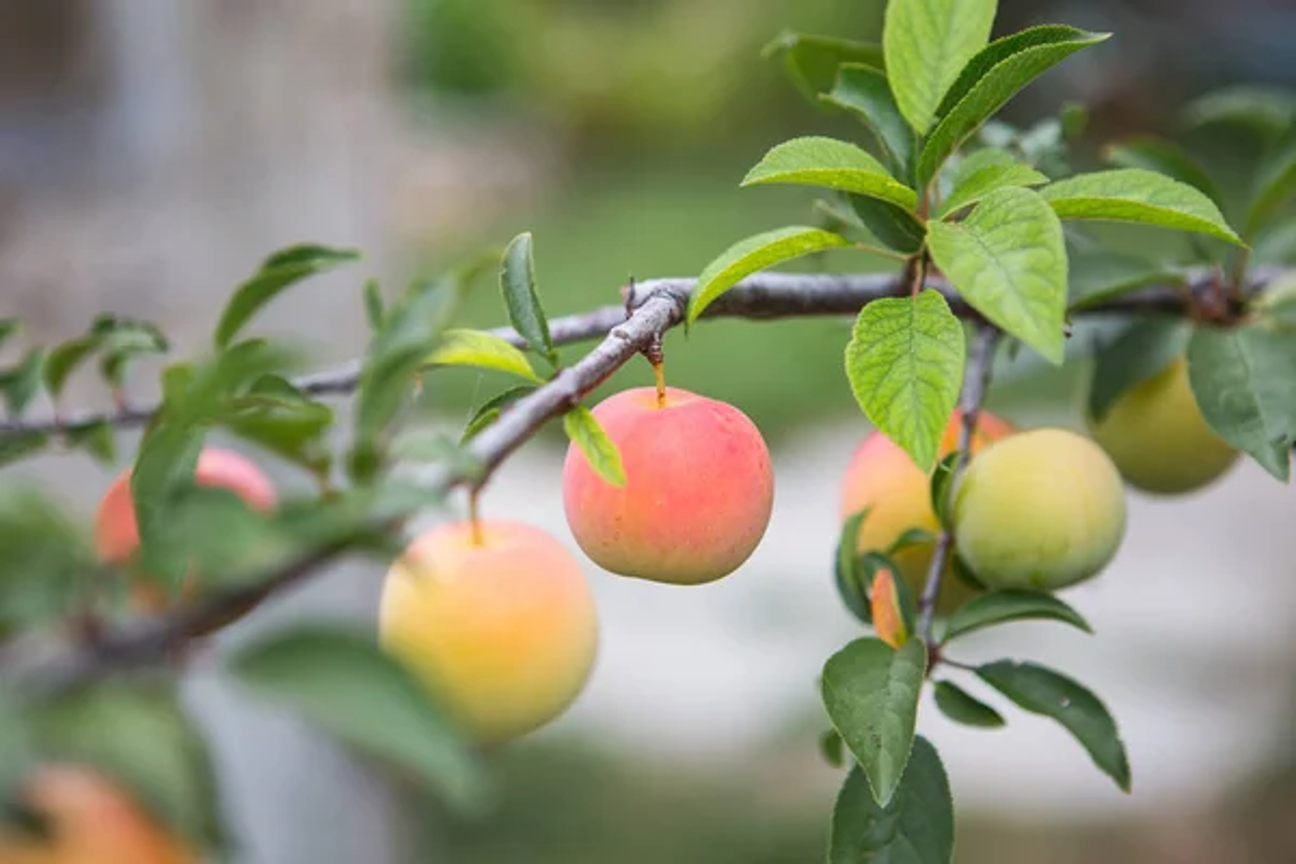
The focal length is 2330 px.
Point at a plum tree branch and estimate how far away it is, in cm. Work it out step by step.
Pixel: (439, 480)
Opposite edges: (37, 687), (685, 299)
Size in the image = √((685 - 37)² + (687 - 299)²) = 755 px
Actual size ≈ 13.6 cm
Distance from the camera = focal length · actual size / size in the image = 2330 · 13.6 / 755 = 42.0 cm
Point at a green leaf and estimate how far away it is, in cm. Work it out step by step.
Pixel: (363, 705)
Opposite edges: (260, 640), (487, 787)
Size in the image = √((487 - 260)² + (787 - 640)²) = 270 px
Actual size ≈ 4.3 cm
Distance from the camera = focal length · actual size / size in the image = 2330 · 4.3 / 270 = 37.1 cm
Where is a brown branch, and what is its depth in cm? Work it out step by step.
Pixel: (960, 463)
Opposite edges: (923, 640), (988, 325)
Size in the image = √((988 - 923)² + (640 - 325)²) = 322 px
Actual size ≈ 7.9 cm
Distance from the camera = focal length · actual size / size in the image = 2330 · 7.9 / 322 = 57.2 cm
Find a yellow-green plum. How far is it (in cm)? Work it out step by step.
Pixel: (491, 625)
Opposite edges: (415, 538), (567, 707)
Size in the image = √((567 - 415)² + (707 - 538)²) = 227 px
Actual size ≈ 4.7 cm
Distance from the camera = focal length · actual size / size in the image = 2330 · 4.7 / 227 = 48.2 cm
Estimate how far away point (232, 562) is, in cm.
37.9
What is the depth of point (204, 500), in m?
0.386
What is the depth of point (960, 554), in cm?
54.9
